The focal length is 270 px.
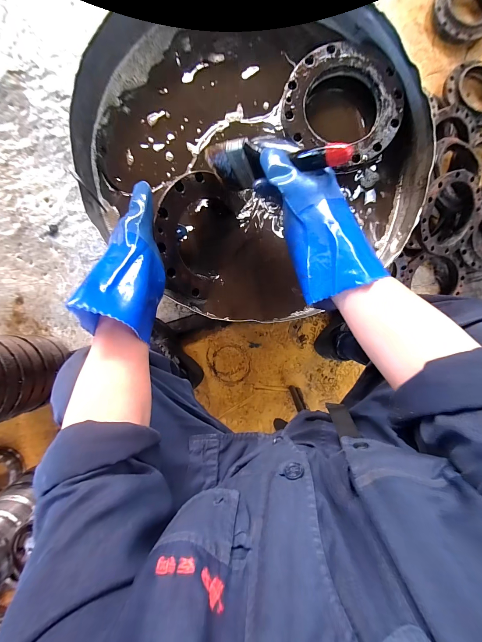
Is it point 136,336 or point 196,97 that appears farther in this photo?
point 196,97

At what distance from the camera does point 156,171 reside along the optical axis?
1.549ft

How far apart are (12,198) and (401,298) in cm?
101.8

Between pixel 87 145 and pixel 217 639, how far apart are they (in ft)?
2.065

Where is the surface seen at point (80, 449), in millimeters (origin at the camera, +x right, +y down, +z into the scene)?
(-155, 125, 257)

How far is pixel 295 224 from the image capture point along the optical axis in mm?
332

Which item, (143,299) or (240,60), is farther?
(240,60)

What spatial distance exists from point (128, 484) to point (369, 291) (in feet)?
1.016

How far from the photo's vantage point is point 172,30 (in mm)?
467

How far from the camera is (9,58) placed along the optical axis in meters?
0.752

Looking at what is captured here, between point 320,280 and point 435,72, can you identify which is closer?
point 320,280

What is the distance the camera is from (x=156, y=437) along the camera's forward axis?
0.317m

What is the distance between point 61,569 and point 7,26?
4.232 ft

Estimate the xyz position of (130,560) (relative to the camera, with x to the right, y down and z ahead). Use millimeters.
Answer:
(-84, 183, 203)

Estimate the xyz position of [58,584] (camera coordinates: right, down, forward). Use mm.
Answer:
(-123, 178, 179)

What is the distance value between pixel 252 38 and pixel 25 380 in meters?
0.816

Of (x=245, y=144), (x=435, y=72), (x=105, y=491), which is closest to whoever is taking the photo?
(x=105, y=491)

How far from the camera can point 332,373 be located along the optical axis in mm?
826

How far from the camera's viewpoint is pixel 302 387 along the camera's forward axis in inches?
32.37

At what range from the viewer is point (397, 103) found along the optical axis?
45.3 centimetres

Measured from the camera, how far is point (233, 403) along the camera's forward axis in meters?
0.820

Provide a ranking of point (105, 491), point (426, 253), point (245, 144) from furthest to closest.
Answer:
point (426, 253)
point (245, 144)
point (105, 491)

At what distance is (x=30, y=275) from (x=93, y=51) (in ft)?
1.957
